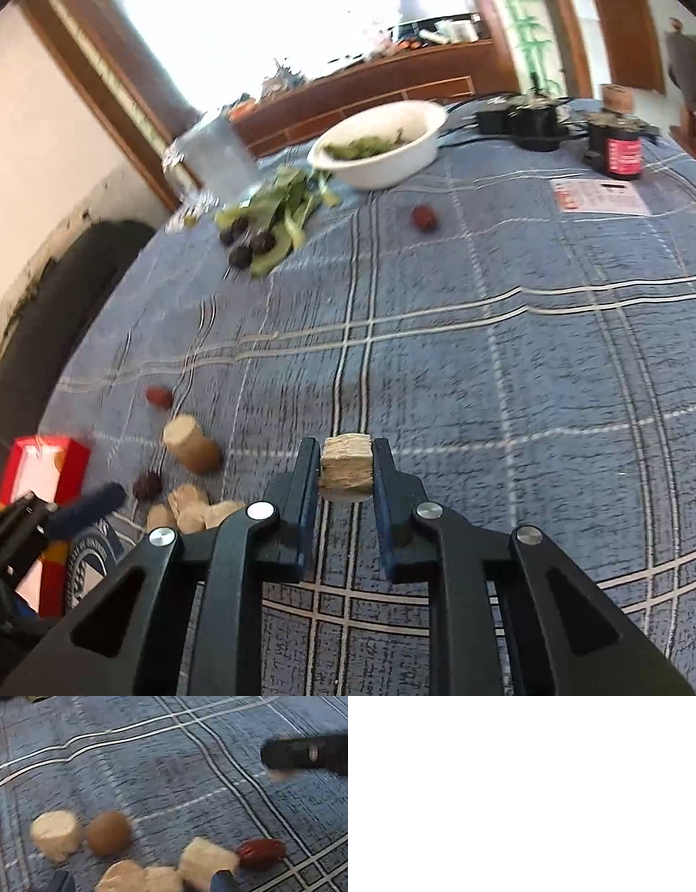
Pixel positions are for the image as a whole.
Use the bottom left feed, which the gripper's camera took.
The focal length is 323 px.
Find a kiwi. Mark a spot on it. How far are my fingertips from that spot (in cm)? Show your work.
Where the fingertips would meet: pixel (140, 882), depth ≈ 13.1 cm
Kiwi: pixel (109, 834), depth ≈ 17.2 cm
Forward = object depth - fingertip depth = 17.2 - 13.1 = 4.1 cm
Right of the fingertips ≈ -1.7 cm
Down from the fingertips ≈ -1.5 cm
Total distance = √(forward² + right² + down²) = √(4.1² + (-1.7)² + (-1.5)²) = 4.7 cm
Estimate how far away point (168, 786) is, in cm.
20.8
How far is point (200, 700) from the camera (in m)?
0.268
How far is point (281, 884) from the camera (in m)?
0.161
